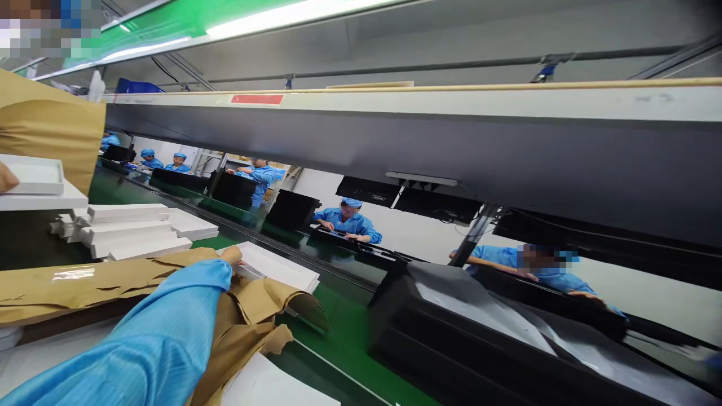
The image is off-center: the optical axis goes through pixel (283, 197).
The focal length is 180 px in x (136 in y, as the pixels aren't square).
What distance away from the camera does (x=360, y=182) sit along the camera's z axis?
1.203 meters

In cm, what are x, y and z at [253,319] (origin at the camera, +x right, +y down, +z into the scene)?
(-5.5, 29.3, 31.9)

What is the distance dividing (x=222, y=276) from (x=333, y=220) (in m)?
1.379

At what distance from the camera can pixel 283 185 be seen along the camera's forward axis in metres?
2.582

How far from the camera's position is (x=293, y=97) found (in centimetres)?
41.9

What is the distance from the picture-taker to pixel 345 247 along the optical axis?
130.0cm

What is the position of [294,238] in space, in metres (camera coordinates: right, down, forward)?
(0.093, 0.489, 1.622)

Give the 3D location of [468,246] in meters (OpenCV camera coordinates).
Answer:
(1.036, 0.362, 0.986)

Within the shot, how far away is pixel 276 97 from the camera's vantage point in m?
0.441

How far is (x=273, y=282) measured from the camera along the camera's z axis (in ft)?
1.341

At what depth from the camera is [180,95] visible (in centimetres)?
59.8

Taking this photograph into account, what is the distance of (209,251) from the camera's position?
0.500 meters

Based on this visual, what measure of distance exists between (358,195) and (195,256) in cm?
105.1

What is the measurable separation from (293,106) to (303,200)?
3.575 ft

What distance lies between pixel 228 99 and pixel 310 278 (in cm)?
75.3

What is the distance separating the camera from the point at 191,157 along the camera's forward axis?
160.74 inches

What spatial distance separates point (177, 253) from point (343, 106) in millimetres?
629

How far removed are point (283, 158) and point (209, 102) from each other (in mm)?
993
